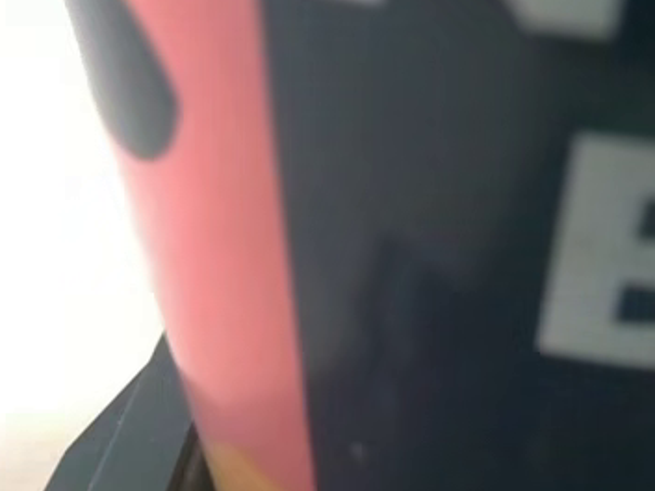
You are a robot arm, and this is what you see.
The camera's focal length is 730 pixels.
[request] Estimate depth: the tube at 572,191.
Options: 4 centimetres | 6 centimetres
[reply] 4 centimetres
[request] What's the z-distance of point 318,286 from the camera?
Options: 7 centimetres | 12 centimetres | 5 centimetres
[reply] 5 centimetres
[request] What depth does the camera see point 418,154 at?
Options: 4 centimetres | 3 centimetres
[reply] 4 centimetres
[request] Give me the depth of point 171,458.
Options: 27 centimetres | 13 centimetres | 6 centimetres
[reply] 6 centimetres
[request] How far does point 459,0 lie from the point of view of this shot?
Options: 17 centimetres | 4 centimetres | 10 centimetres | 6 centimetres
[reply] 4 centimetres
